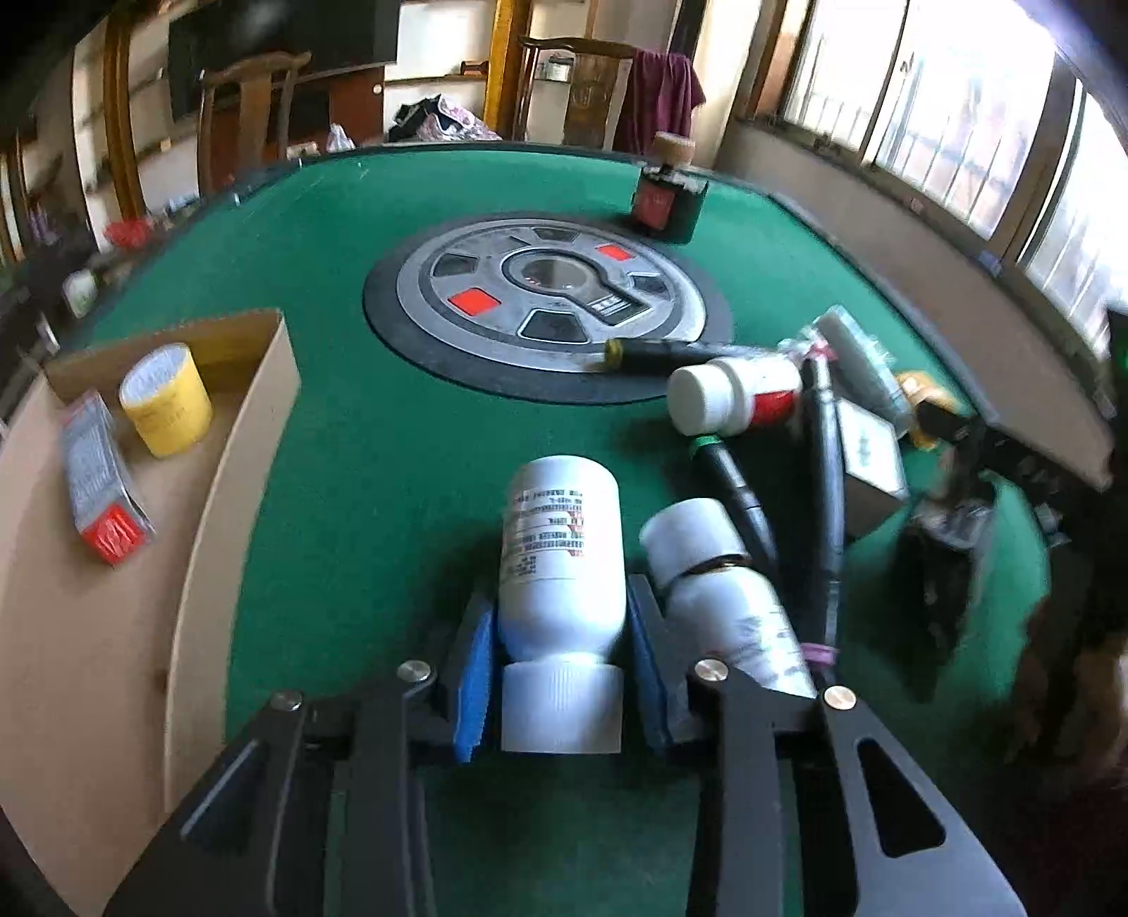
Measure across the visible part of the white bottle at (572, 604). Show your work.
Physical size: about 2.9 cm
Opposite edges: (498, 604), (624, 604)
Size in pixels = 624 - 498 = 126 px
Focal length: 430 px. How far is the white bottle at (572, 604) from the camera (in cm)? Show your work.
Distance from the camera = focal length * physical size / size in pixels = 430 * 2.9 / 126 = 9.9 cm
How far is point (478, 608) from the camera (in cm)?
9.8
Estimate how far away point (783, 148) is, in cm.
118.9
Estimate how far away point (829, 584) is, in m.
0.115
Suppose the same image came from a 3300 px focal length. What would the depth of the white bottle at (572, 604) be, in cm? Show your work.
Distance from the camera = focal length * physical size / size in pixels = 3300 * 2.9 / 126 = 76.0 cm
